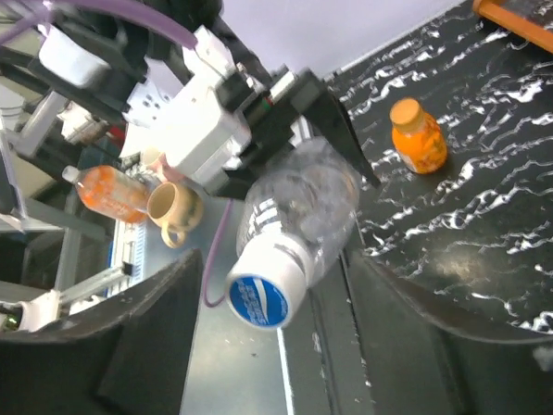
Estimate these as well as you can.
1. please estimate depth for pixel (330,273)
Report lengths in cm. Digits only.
56.8
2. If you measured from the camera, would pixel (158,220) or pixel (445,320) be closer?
pixel (445,320)
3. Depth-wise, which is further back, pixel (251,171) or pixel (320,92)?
pixel (251,171)
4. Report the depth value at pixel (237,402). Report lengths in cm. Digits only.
57.0
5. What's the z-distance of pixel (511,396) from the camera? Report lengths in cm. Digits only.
6.3
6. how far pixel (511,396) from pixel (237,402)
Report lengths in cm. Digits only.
58.6
